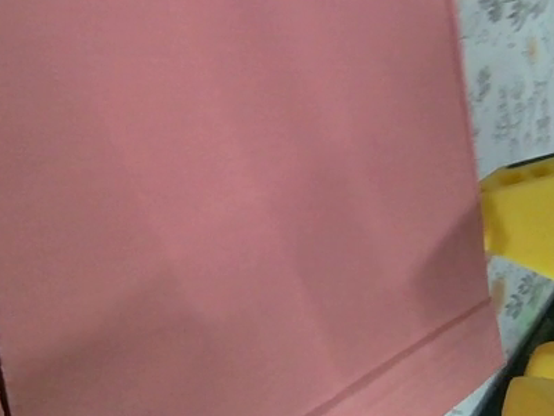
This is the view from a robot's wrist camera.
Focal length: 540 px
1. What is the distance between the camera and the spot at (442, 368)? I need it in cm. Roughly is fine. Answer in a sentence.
From the viewpoint of this photo, the spot at (442, 368) is 19 cm away.
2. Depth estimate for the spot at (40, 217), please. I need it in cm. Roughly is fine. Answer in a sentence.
The estimated depth of the spot at (40, 217) from the camera is 9 cm.
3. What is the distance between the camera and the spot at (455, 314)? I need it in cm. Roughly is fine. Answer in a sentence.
The camera is separated from the spot at (455, 314) by 20 cm.
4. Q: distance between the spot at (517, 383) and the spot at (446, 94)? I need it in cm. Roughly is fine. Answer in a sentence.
The direct distance between the spot at (517, 383) and the spot at (446, 94) works out to 13 cm.
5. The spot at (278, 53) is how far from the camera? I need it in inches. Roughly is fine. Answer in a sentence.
In this image, the depth of the spot at (278, 53) is roughly 6 in.
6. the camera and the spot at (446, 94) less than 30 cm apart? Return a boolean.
true
